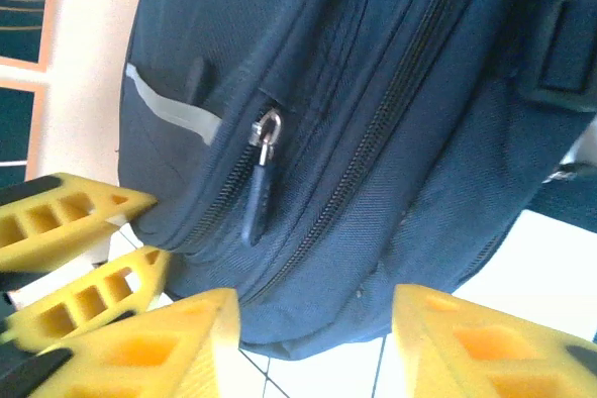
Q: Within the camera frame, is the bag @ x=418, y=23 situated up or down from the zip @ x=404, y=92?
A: up
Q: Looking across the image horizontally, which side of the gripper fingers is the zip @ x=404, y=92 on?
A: right
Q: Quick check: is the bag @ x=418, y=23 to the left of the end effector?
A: No.
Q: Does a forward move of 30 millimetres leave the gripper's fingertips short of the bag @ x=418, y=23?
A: Yes.
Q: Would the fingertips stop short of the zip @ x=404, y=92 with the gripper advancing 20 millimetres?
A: Yes.
